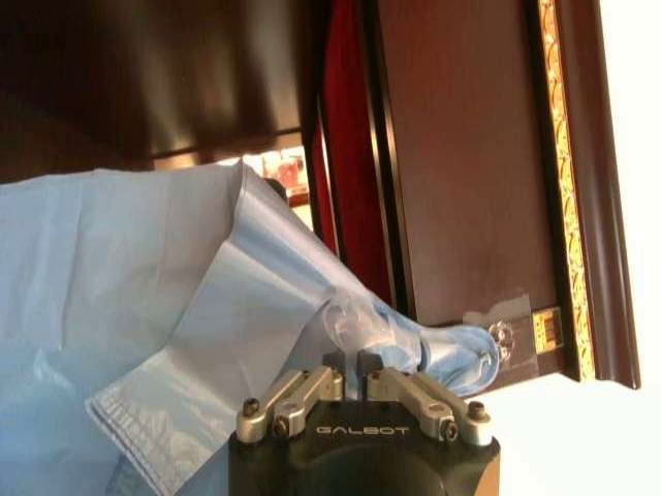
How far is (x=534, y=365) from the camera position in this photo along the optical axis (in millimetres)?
274

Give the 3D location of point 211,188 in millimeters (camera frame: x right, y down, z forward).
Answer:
(-93, -35, 251)

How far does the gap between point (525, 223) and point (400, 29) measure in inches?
6.12

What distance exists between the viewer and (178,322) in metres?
0.226

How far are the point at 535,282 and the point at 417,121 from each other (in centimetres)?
13.9

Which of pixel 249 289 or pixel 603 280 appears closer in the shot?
pixel 249 289

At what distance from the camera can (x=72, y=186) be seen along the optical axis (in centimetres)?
24.3

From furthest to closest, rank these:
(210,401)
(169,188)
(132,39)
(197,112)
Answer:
(197,112) > (132,39) > (169,188) > (210,401)

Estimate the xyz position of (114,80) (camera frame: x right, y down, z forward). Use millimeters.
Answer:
(-410, -237, 619)

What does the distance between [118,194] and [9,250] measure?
0.072 m

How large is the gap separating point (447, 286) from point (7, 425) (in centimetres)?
30.8

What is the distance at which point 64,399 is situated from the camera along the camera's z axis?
0.218m

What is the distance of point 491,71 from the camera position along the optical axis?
27.4 centimetres

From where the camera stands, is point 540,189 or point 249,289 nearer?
point 249,289

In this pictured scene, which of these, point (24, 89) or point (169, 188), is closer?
point (169, 188)

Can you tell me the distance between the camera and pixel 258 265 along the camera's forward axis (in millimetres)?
218

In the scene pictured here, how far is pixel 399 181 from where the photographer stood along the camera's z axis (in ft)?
0.865

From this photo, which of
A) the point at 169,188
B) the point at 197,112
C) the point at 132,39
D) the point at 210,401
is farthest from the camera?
the point at 197,112

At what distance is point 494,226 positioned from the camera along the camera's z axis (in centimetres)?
27.2

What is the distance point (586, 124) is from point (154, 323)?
34.0cm

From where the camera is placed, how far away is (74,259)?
22.9 cm

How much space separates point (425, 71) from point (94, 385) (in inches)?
11.48

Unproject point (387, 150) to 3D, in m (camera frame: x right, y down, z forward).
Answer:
(0.043, -0.061, 0.274)
